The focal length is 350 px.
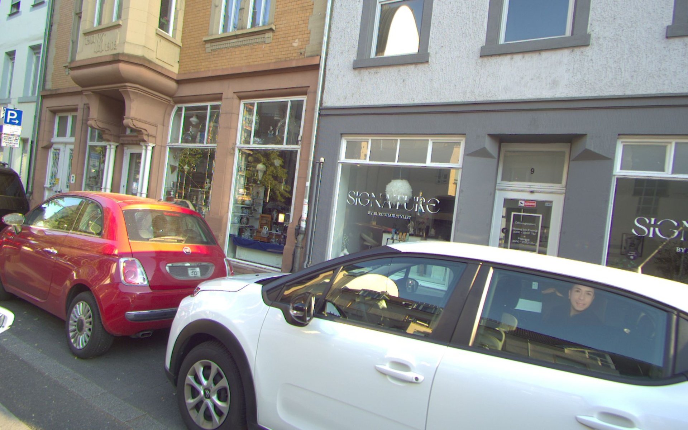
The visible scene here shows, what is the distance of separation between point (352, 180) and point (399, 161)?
1.69 metres

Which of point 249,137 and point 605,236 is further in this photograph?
point 249,137

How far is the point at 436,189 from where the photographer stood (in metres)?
11.3

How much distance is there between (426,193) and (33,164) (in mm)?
13837

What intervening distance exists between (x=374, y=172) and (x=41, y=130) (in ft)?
40.5

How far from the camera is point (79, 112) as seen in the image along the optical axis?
1146 cm

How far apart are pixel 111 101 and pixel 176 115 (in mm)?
1806

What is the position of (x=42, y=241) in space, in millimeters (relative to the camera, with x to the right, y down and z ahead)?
(-3263, 172, 3813)

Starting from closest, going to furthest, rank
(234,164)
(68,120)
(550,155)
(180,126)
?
(550,155)
(234,164)
(180,126)
(68,120)

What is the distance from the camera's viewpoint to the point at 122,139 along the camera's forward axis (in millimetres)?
10059

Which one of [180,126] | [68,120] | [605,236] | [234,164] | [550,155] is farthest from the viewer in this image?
[68,120]

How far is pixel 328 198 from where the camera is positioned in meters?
6.97

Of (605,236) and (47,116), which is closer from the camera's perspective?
(605,236)

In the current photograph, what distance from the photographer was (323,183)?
7.06m

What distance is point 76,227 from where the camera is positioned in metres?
3.66

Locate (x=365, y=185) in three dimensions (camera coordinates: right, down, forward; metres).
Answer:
(0.48, -0.91, 8.54)

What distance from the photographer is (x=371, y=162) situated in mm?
6768

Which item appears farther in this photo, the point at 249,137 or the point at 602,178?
the point at 249,137

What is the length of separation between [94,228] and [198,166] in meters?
12.6

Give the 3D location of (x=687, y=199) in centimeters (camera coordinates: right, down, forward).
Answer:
(824, -58, 851)

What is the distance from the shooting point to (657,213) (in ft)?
28.8

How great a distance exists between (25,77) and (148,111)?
8922 millimetres

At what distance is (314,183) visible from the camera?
7085 millimetres
